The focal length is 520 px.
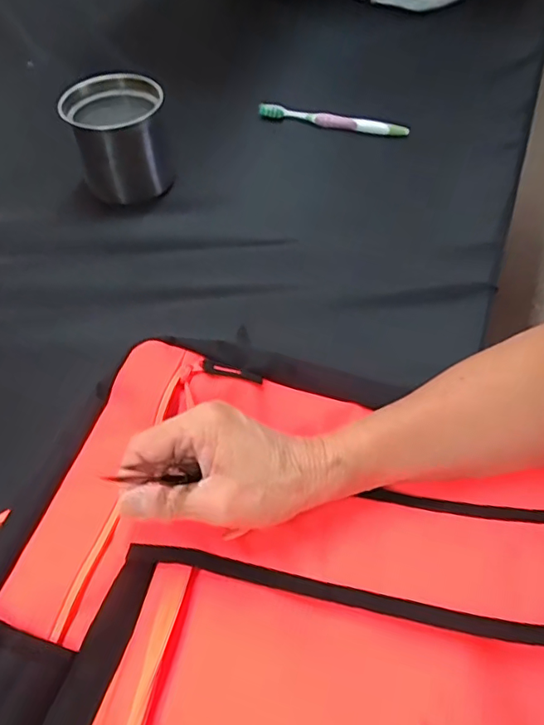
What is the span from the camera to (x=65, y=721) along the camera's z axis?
0.284 m

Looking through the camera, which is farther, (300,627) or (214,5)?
(214,5)

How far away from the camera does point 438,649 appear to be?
0.291m

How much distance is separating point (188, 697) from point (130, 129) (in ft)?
1.602

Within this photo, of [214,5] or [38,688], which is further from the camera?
[214,5]

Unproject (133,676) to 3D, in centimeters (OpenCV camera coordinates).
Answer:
(-7.8, 17.7, 29.1)

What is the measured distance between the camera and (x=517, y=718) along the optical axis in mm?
275

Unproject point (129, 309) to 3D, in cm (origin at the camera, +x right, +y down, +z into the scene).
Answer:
(-13.1, -4.8, 47.4)

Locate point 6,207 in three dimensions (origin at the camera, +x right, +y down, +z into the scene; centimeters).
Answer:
(-28.8, -16.8, 56.0)

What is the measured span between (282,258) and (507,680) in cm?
37.1

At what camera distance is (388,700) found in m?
0.285

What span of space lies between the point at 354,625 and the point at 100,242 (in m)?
0.427

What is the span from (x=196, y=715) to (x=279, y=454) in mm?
145

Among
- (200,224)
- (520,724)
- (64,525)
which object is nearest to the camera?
(520,724)

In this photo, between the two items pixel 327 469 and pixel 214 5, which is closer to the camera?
pixel 327 469

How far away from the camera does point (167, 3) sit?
1.080 meters

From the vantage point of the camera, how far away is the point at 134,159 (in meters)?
0.542

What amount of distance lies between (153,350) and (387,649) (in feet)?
0.807

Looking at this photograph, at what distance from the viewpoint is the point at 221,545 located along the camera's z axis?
0.318 m

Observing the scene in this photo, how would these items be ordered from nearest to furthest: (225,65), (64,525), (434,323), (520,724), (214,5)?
(520,724), (64,525), (434,323), (214,5), (225,65)

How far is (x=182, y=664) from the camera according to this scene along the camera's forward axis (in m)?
0.289

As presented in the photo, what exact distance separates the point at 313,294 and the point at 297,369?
0.307 feet

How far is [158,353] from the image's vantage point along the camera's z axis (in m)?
0.379
